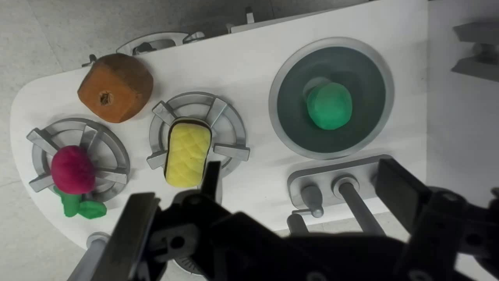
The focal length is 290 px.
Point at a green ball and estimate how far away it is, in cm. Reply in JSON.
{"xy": [330, 98], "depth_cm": 36.3}
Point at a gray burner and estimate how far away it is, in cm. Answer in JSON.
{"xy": [111, 176], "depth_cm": 38.8}
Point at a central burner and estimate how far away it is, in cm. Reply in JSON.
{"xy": [198, 104], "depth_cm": 37.1}
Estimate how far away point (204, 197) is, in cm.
11.6
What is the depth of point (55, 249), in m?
1.02
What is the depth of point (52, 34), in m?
0.76
